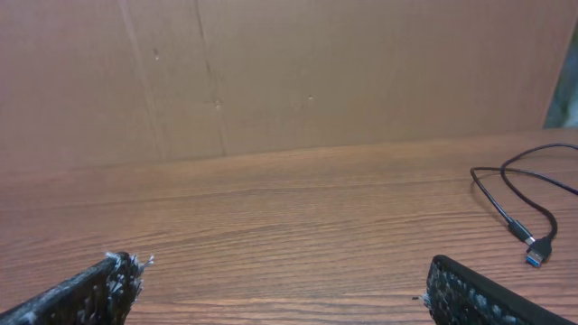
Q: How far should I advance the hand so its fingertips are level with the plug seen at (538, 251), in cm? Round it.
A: Looks like 17 centimeters.
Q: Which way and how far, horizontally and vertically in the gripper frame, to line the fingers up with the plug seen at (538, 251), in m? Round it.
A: Go 0.26 meters right and 0.14 meters down.
